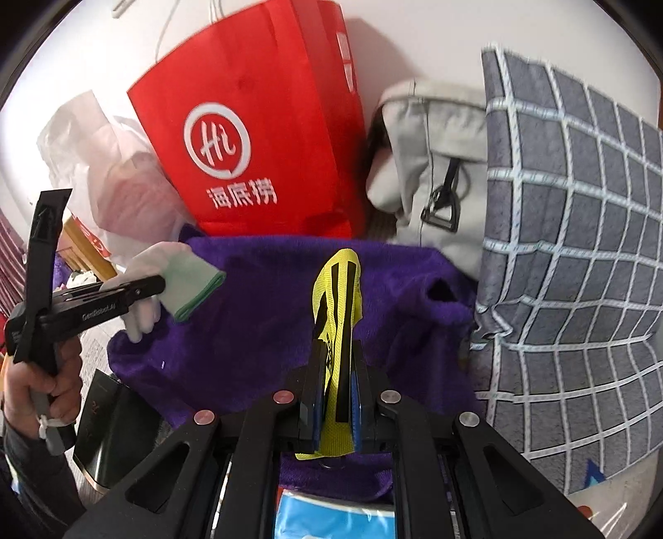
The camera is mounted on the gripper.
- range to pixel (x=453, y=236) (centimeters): 20
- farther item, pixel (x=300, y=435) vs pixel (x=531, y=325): pixel (x=531, y=325)
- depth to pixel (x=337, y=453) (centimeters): 9
